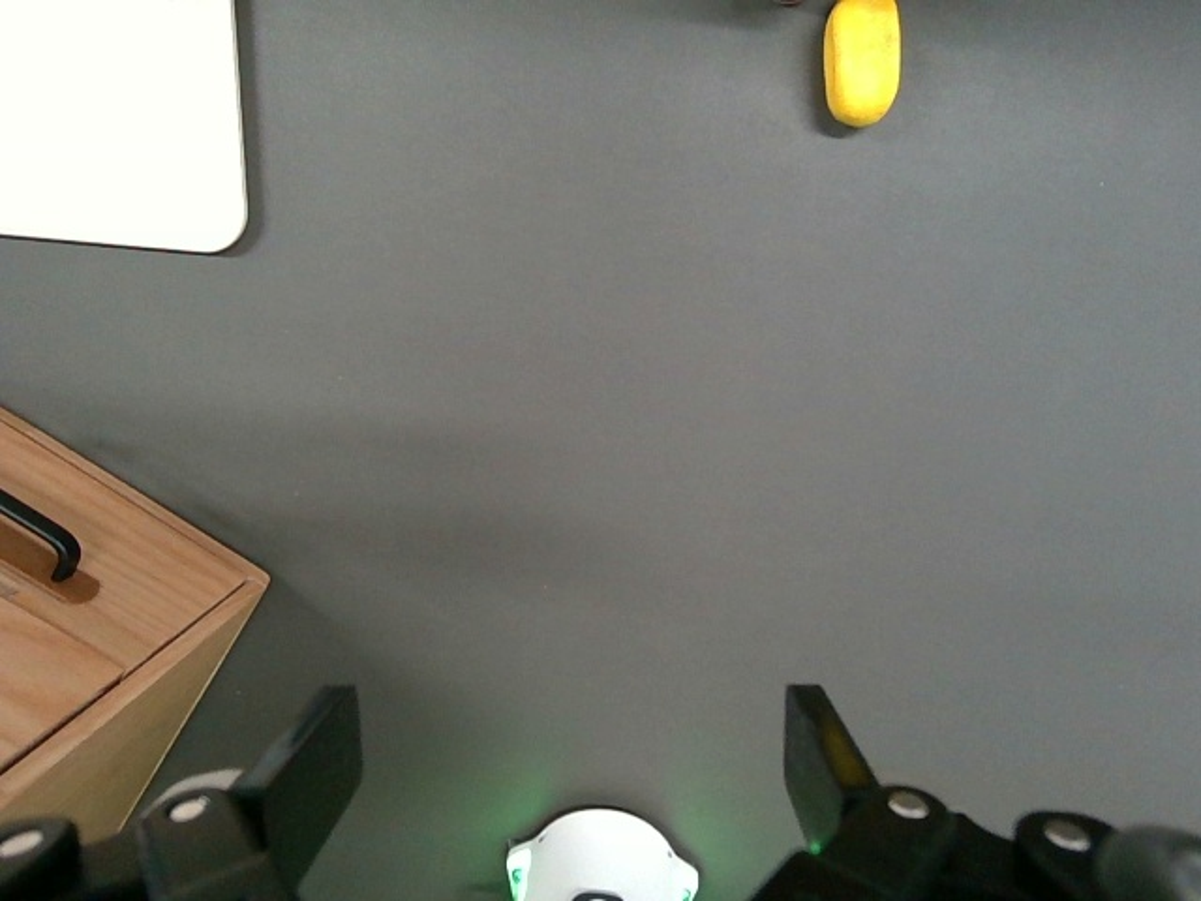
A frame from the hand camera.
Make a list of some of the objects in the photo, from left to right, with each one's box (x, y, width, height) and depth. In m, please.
1. wooden drawer box: [0, 409, 268, 432], 0.477 m
2. white board: [0, 0, 248, 253], 0.529 m
3. yellow plastic object: [824, 0, 77, 128], 0.452 m

